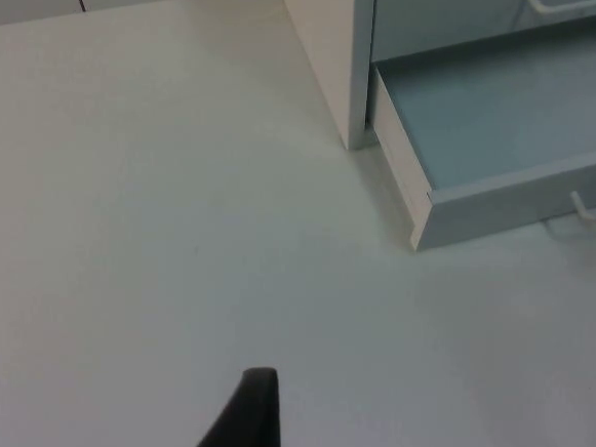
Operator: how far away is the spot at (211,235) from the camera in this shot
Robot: about 53.4 cm
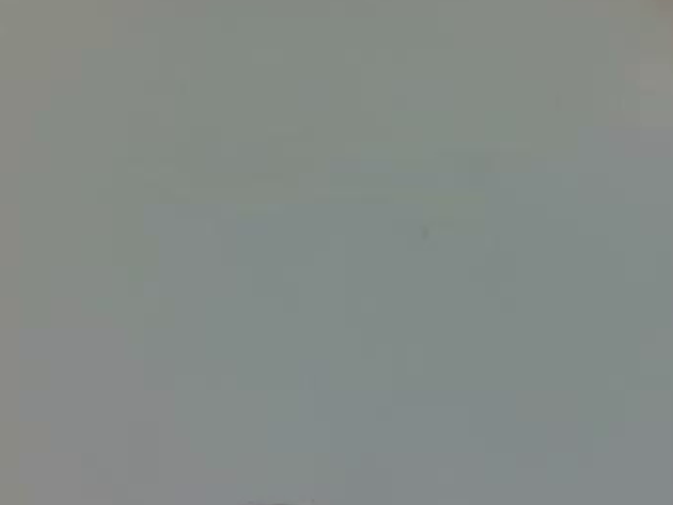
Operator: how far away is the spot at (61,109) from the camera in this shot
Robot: about 57.0 cm
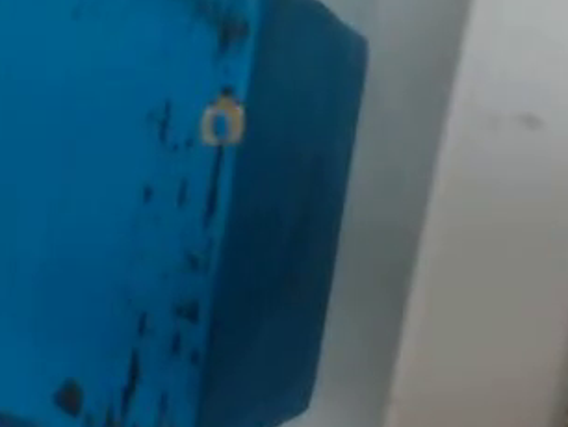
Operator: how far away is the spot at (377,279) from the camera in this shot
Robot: about 16.2 cm
